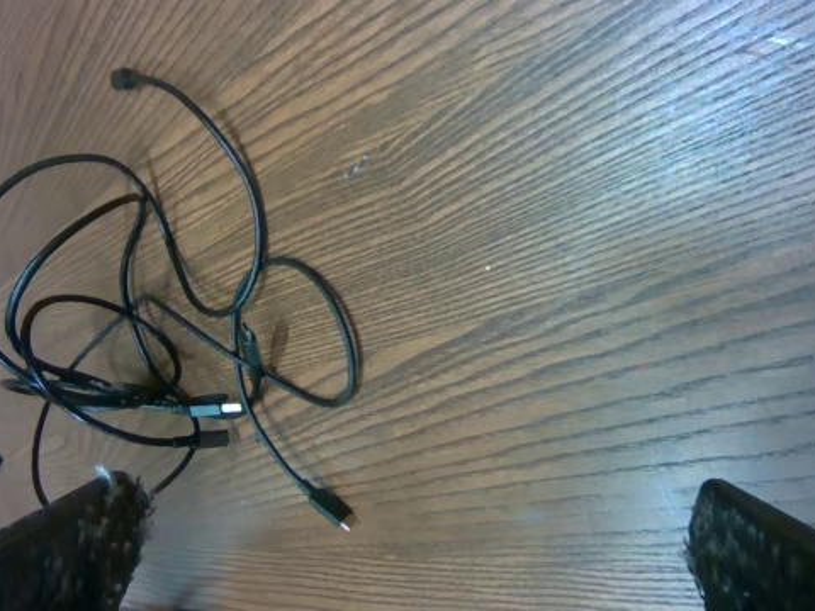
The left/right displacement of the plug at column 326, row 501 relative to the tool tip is 6 cm to the left.
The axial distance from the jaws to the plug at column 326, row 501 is 18 cm.
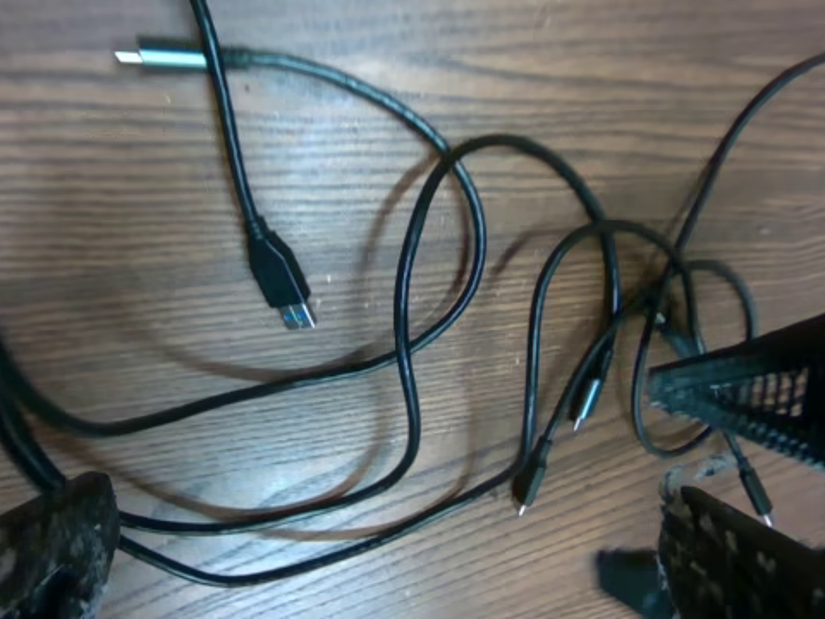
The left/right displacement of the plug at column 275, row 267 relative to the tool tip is 5 cm to the left.
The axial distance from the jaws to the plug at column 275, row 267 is 13 cm.
